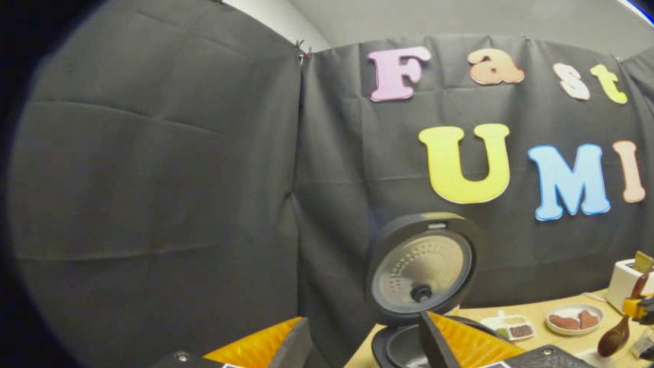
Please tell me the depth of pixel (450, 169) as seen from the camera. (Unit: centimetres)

79.6 cm

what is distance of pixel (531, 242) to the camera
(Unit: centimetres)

62.3 cm

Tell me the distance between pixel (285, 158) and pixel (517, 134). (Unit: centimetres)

98.0 cm

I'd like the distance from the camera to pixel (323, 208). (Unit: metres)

0.989 m

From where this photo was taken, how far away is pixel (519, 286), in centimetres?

60.9 cm

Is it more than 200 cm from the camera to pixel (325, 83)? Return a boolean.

False

